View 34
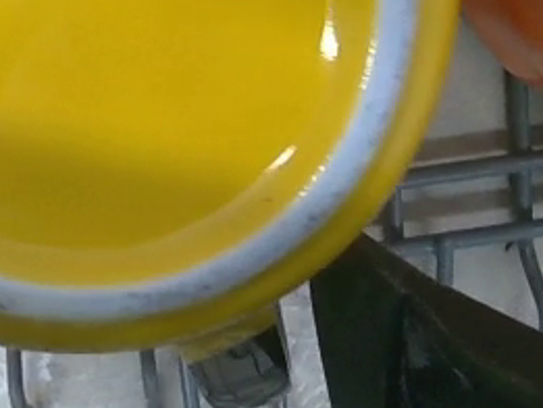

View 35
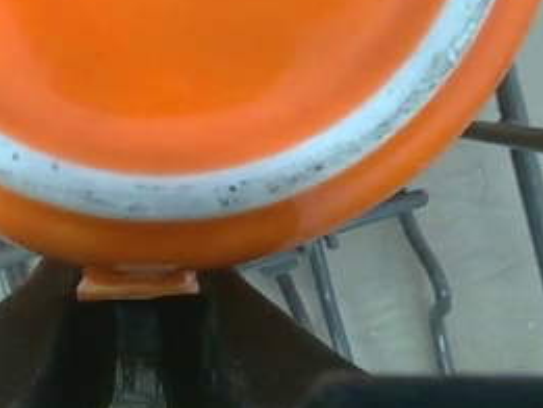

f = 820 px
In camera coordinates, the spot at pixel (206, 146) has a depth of 4.0 in.
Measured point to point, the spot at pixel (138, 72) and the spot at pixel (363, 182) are 1.2 in apart.
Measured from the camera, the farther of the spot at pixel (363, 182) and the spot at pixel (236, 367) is the spot at pixel (363, 182).
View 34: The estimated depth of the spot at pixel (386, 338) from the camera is 4.2 in.
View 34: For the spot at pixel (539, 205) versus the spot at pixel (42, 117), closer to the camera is the spot at pixel (42, 117).
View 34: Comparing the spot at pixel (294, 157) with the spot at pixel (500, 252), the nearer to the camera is the spot at pixel (294, 157).
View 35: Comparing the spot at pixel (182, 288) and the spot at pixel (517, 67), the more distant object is the spot at pixel (517, 67).
